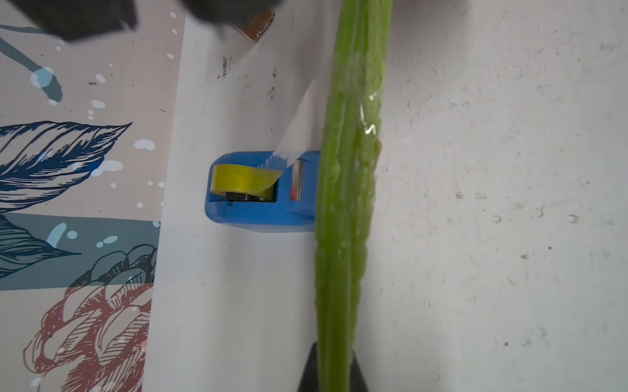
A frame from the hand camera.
In the real scene, the spot at pixel (370, 365) and the spot at pixel (563, 205) are separated by 13 centimeters, point to point.
The z-distance from the camera to the spot at pixel (432, 269) is 15 centimeters.
The distance between the lens and the spot at pixel (341, 352) is 6 centimeters.
The spot at pixel (49, 370) appears at a camera distance of 35 centimeters.
Relative to the camera, the spot at pixel (267, 95) sits at a depth of 29 centimeters.
